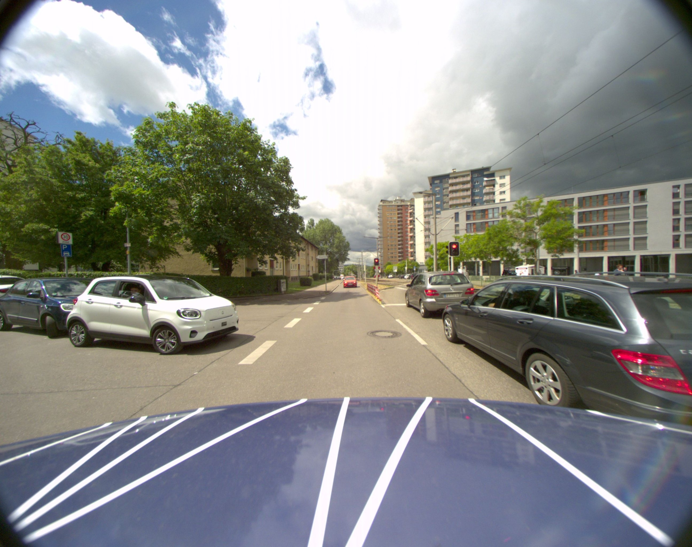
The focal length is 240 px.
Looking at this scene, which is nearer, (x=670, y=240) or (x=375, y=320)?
(x=375, y=320)

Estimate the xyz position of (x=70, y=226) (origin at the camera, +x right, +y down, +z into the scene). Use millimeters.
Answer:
(-17650, -3133, 15496)

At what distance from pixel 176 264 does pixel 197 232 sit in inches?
574

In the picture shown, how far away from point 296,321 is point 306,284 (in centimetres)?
2242

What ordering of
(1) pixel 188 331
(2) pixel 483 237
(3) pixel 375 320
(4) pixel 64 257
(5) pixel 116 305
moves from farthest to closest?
(2) pixel 483 237, (4) pixel 64 257, (3) pixel 375 320, (5) pixel 116 305, (1) pixel 188 331

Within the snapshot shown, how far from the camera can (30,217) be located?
48.6 ft

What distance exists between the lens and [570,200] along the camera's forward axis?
162 feet

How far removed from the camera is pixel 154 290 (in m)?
5.94

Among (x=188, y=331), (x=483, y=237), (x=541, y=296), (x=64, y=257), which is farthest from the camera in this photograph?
(x=483, y=237)

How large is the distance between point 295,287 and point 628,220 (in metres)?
59.6

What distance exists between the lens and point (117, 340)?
194 inches

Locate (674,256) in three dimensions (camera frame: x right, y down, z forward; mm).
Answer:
(57695, -3411, 42865)

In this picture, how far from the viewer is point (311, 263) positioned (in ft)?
214

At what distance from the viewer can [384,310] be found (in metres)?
10.8

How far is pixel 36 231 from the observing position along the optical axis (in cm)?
1370

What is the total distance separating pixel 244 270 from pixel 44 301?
18332 mm

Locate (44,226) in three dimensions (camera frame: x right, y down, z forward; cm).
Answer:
(-1806, -299, 1448)

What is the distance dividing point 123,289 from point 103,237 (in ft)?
56.2

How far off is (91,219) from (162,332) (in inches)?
650

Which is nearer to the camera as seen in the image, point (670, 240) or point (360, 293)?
point (360, 293)

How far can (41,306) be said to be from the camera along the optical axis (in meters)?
6.33

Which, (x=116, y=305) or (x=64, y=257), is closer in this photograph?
(x=116, y=305)

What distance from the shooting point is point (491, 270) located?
55.9 meters
